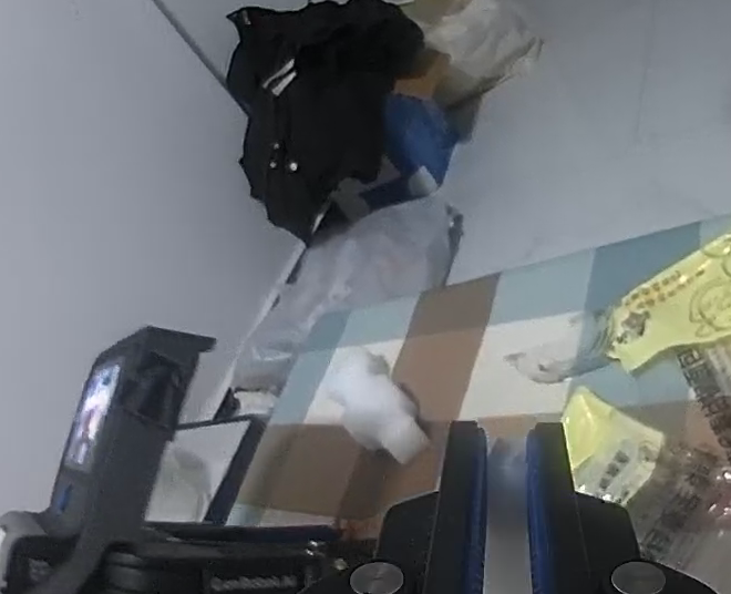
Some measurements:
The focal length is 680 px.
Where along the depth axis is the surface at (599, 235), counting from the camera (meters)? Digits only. 1.04
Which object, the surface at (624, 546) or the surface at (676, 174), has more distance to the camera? surface at (676, 174)
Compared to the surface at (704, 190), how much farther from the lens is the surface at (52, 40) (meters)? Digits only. 0.18
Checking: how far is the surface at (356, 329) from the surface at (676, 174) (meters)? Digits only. 0.78
